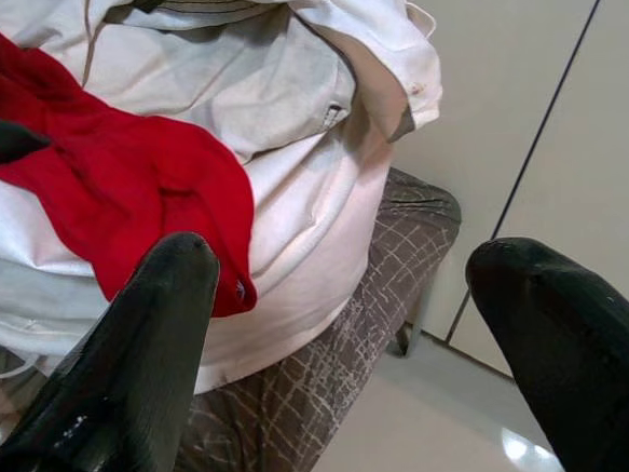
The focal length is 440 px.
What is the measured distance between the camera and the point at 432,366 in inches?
31.71

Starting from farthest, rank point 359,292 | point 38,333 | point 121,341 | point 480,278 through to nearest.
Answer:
point 359,292 → point 38,333 → point 480,278 → point 121,341

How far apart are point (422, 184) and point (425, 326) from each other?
336 mm

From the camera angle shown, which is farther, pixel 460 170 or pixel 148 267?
pixel 460 170

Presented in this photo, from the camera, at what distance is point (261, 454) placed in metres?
0.34

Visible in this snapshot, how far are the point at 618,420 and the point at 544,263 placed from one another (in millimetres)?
27

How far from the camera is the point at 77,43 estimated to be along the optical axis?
0.28 meters

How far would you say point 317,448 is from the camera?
347 millimetres

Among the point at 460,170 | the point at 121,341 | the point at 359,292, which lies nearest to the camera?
the point at 121,341

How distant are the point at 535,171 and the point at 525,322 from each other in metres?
0.44

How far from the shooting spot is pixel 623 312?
0.217ft

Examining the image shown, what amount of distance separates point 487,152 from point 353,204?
0.23 metres

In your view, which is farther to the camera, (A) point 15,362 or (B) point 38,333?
(A) point 15,362

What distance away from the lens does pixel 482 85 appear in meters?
0.43

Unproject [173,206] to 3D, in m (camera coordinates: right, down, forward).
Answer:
(-0.069, -0.014, 0.209)

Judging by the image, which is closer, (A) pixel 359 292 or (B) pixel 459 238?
(A) pixel 359 292

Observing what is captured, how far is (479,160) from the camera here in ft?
1.60

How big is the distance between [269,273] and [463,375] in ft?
2.07

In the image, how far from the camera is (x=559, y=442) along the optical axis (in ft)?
0.25

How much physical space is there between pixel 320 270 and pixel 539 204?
0.987 feet

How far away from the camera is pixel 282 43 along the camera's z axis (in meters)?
0.27

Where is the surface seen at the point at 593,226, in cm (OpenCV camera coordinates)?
(30.4, -1.0, 47.0)

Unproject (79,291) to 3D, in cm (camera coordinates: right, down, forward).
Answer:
(-13.6, 3.2, 24.8)
